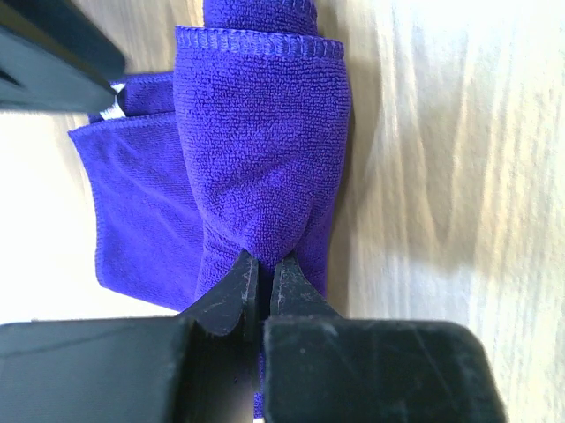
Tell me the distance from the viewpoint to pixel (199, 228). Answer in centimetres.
around 19.6 centimetres
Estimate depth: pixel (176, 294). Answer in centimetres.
around 23.3 centimetres
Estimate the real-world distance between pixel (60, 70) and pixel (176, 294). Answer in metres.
around 0.148 metres
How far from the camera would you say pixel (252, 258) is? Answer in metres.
around 0.124 metres
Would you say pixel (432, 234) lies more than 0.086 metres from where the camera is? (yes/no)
yes
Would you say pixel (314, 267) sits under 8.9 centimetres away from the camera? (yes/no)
no
